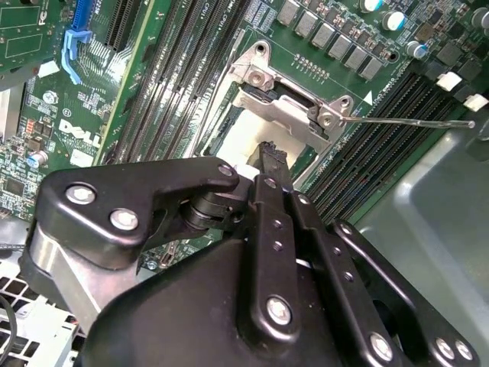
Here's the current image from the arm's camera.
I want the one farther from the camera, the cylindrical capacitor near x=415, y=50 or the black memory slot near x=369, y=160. The black memory slot
